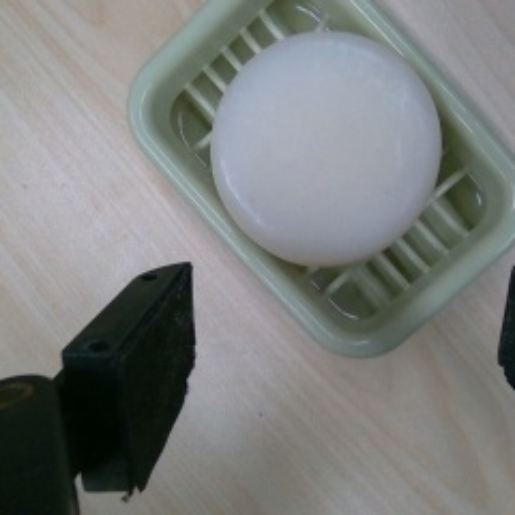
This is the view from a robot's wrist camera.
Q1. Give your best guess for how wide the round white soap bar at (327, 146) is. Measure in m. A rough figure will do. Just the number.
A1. 0.06

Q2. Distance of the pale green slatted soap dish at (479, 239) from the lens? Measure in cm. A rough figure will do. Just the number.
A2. 15

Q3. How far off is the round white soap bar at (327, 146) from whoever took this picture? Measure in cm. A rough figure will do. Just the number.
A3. 13

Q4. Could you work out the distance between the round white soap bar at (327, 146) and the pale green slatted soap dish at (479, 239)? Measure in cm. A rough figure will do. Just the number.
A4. 6

